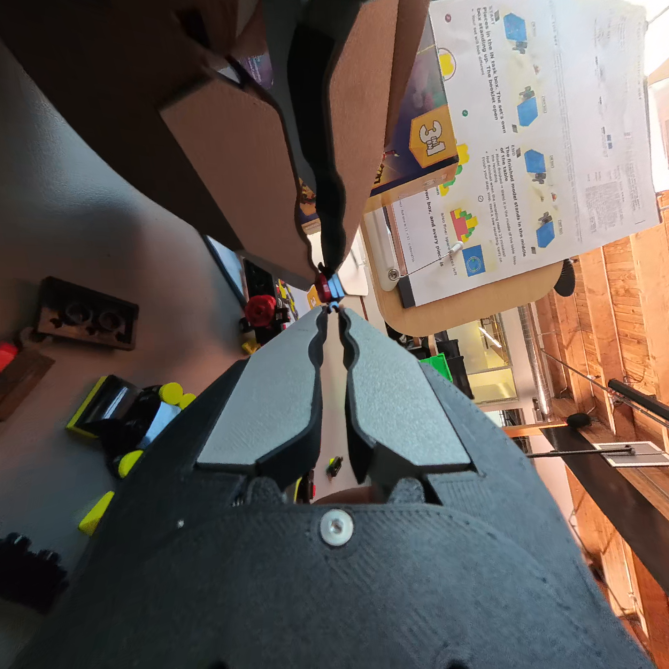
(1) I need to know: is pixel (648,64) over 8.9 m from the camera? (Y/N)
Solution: N
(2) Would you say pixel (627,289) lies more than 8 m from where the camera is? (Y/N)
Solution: N
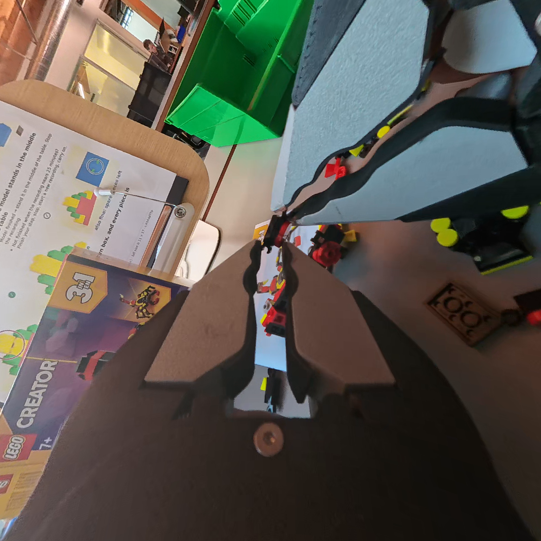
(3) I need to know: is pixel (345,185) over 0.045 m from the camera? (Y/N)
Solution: Y
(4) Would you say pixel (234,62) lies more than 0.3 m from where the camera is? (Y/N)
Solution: Y
